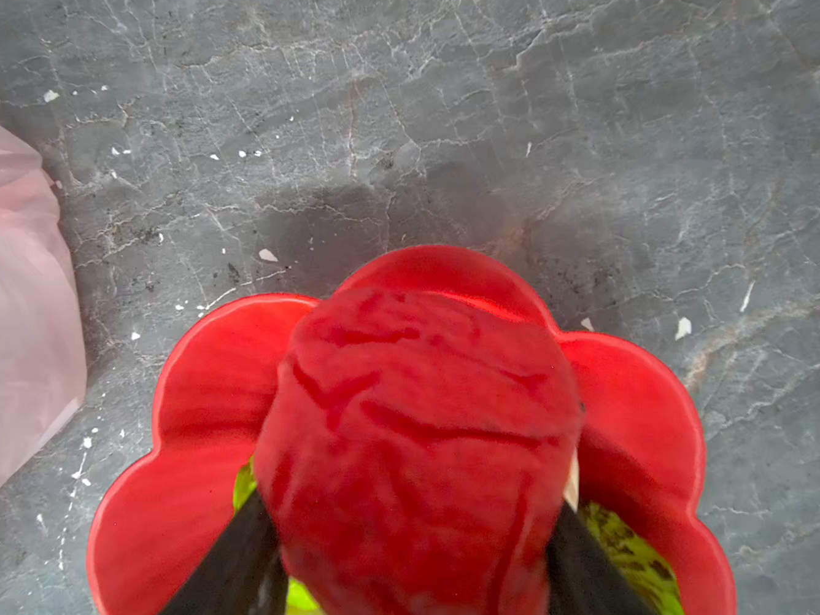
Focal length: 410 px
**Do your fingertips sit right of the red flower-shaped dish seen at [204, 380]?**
yes

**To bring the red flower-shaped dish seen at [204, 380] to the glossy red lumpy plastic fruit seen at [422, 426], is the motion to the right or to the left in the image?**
right

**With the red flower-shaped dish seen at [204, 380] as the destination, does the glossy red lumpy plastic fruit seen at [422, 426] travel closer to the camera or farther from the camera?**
farther

